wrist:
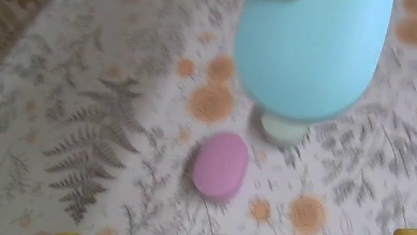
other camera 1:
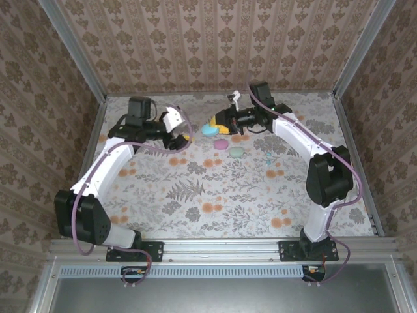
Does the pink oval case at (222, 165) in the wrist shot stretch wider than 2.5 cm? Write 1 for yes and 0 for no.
1
